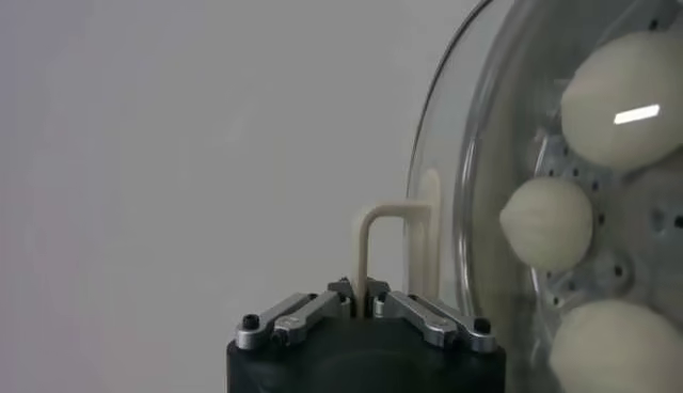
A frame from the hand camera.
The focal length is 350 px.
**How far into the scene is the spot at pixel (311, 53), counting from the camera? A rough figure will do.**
About 20 inches.

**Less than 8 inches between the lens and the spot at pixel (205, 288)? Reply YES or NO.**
NO.

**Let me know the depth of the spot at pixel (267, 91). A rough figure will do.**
About 20 inches.

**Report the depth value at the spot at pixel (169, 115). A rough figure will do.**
About 20 inches.

